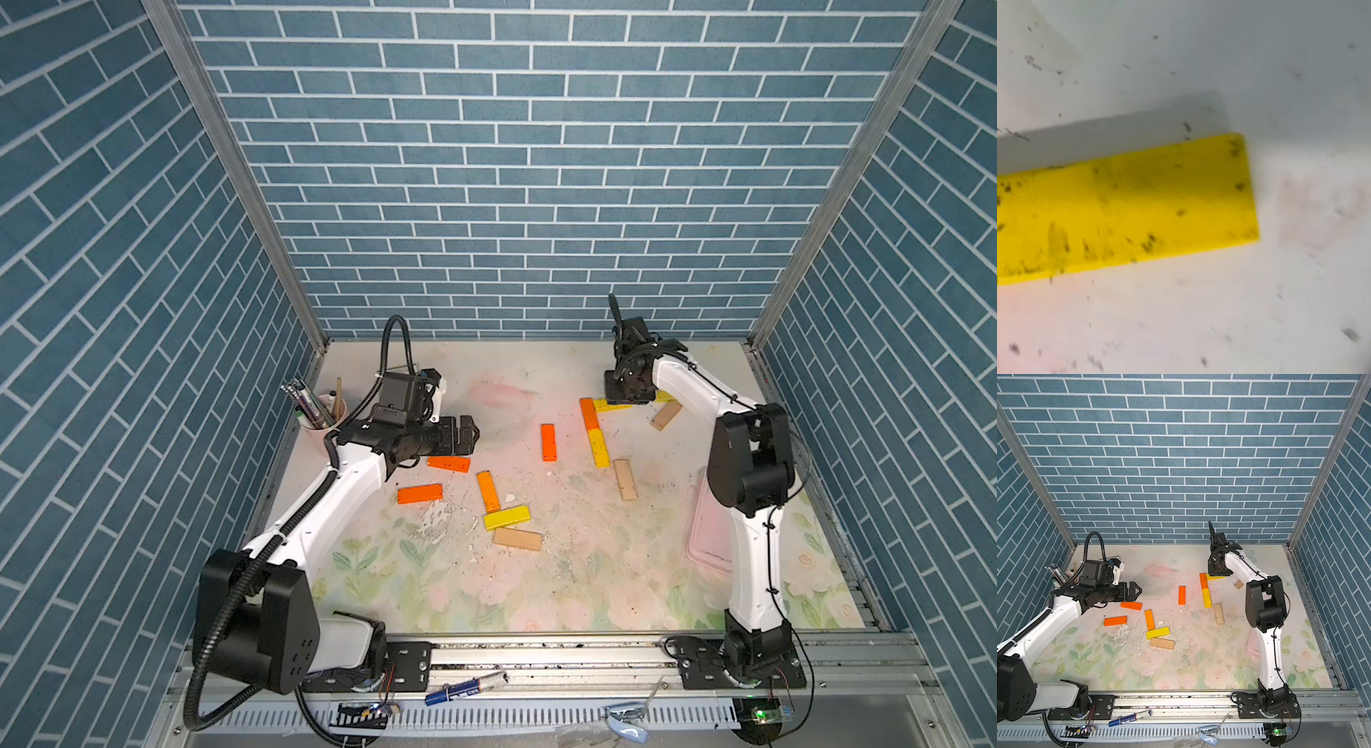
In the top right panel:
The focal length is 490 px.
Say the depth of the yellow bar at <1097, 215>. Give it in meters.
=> I'd say 0.138 meters.
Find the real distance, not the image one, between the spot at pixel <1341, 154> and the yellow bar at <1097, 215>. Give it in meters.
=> Straight line: 0.077 meters.
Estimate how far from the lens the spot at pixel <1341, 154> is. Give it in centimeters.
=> Its depth is about 16.2 centimeters.
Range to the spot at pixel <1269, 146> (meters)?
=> 0.158 meters or so.
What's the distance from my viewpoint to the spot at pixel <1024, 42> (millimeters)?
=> Around 142 millimeters.
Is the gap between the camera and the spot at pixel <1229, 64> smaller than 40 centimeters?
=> yes
